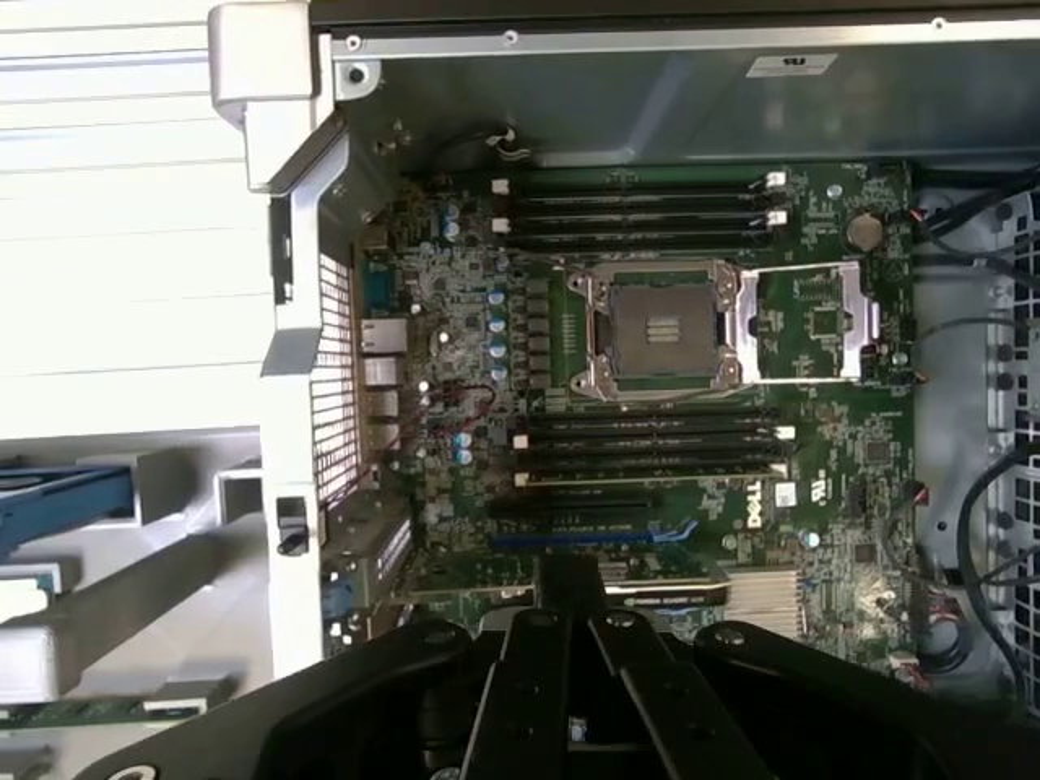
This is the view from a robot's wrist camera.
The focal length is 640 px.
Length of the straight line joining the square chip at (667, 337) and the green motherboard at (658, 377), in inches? approx. 1 inch
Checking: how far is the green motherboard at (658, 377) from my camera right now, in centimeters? approx. 36 centimeters
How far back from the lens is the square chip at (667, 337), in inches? approx. 14 inches
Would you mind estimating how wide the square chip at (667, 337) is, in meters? approx. 0.06 meters
